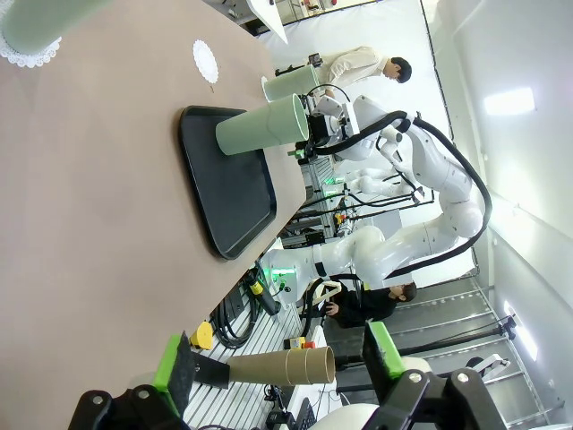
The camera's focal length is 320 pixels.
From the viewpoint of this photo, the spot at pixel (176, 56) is 0.49 metres away.
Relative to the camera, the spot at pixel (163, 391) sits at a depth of 0.09 metres.
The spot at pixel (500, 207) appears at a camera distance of 3.19 metres.
